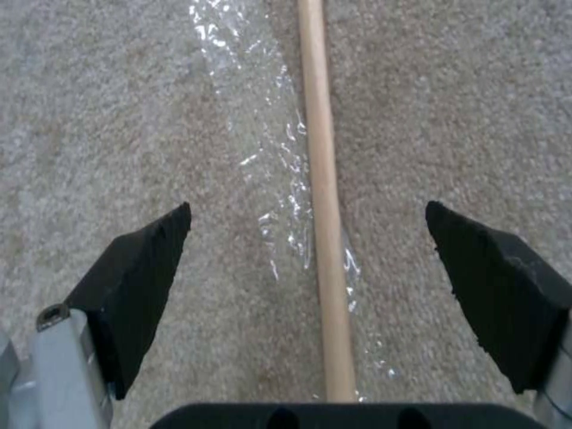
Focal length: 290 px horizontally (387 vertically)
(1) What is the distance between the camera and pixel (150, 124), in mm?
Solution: That's 158 mm.
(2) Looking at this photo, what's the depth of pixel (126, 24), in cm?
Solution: Approximately 16.5 cm.
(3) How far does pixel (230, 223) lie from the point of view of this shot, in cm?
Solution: Around 15.0 cm.
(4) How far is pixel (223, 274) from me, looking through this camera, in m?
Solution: That's 0.147 m.
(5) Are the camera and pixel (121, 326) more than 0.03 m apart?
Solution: Yes
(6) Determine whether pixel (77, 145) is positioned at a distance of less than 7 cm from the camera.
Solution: No
